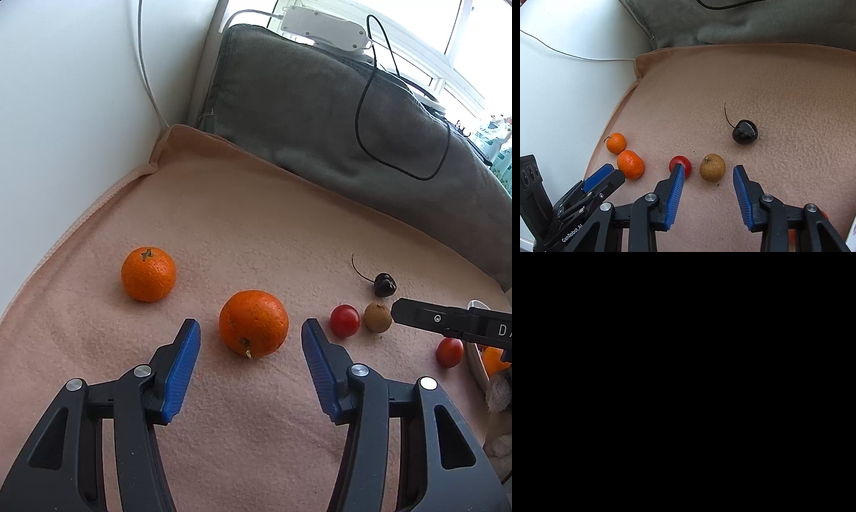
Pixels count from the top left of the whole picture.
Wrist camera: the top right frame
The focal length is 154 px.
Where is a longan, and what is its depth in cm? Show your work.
Pixel: (712, 167)
Endpoints: (707, 181), (718, 155)
Apparent span = √((718 − 707)² + (181 − 155)²) = 28 px
Actual span ≈ 2.7 cm
Depth = focal length × actual span ÷ apparent span = 154 × 2.7 ÷ 28 = 14.8 cm
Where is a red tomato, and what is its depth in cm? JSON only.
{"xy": [679, 159], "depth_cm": 16.0}
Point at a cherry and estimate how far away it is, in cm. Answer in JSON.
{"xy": [745, 132], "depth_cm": 14.2}
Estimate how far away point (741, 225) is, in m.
0.115
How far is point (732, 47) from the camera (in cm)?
22.8
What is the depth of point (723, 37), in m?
0.223
